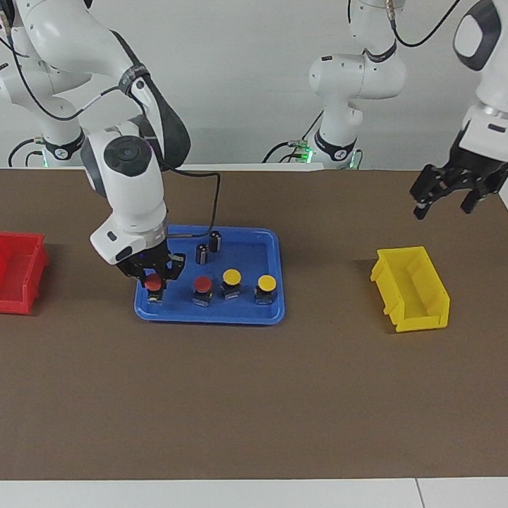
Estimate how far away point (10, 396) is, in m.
0.86
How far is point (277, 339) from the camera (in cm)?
94.7
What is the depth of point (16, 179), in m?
1.21
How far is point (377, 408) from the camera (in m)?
0.86
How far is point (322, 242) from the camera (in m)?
1.10
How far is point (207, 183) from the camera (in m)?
1.22
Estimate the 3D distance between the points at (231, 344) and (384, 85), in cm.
77.7
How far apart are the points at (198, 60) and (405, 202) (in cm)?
92.9
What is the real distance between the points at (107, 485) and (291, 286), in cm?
56.7
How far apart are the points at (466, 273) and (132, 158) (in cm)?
89.1
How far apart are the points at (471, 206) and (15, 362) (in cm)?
91.7
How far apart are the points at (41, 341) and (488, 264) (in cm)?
108.0
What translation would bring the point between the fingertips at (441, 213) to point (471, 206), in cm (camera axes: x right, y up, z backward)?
4.5, 1.1, 1.3
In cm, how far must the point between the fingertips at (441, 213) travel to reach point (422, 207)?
6.2
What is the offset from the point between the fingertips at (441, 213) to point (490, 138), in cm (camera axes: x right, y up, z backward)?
-4.0, 8.0, 18.6
